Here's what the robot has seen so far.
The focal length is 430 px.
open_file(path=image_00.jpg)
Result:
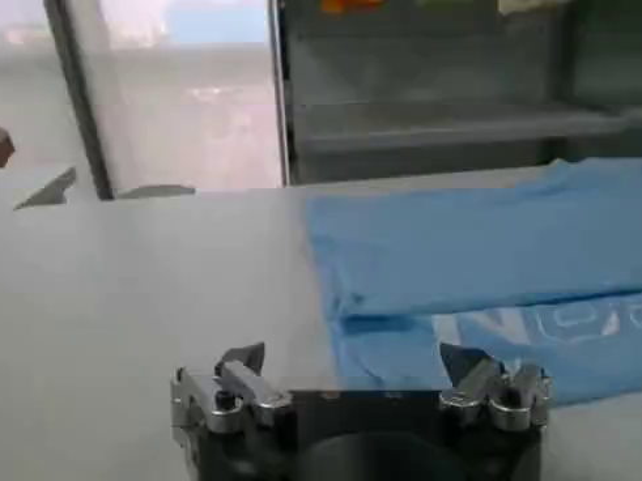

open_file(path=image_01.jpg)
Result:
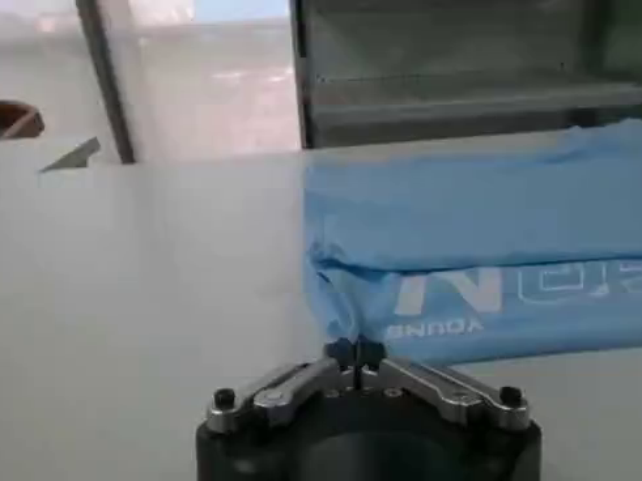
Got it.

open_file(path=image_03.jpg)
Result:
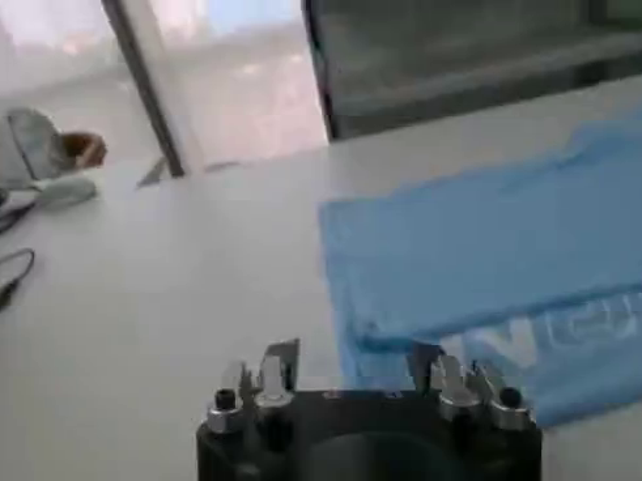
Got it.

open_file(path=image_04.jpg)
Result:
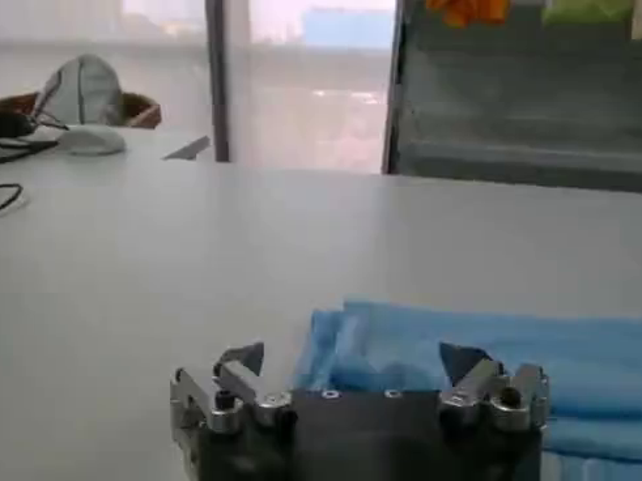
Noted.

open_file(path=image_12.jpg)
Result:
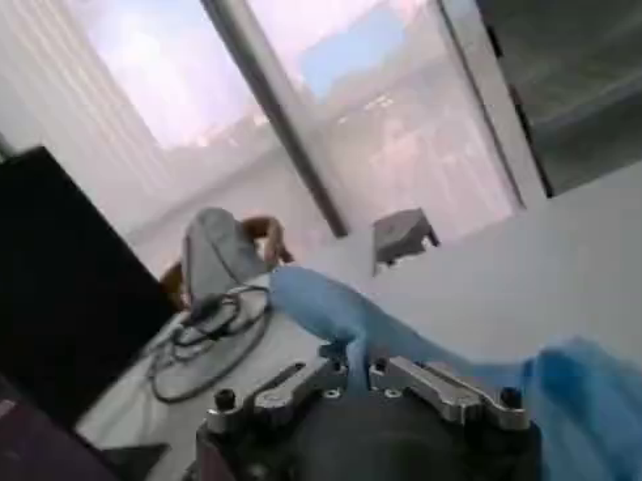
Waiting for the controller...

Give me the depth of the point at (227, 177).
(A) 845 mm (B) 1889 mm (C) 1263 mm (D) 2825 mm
B
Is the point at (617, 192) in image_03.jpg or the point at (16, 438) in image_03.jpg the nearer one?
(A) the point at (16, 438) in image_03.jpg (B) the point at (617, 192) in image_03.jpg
A
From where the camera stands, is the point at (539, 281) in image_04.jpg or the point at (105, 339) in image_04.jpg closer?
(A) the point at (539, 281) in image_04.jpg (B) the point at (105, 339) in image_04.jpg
B
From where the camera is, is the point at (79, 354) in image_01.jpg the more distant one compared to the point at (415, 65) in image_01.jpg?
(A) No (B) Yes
A
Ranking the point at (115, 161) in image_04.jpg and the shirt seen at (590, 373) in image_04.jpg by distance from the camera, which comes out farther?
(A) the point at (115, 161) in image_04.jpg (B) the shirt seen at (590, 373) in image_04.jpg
A
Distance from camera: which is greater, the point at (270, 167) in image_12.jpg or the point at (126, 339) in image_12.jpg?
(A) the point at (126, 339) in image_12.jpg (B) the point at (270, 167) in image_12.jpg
B
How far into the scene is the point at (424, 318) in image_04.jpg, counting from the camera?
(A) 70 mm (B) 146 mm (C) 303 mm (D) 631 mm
C
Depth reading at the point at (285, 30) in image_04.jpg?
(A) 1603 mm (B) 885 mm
A
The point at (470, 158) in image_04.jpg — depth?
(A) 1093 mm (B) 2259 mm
A
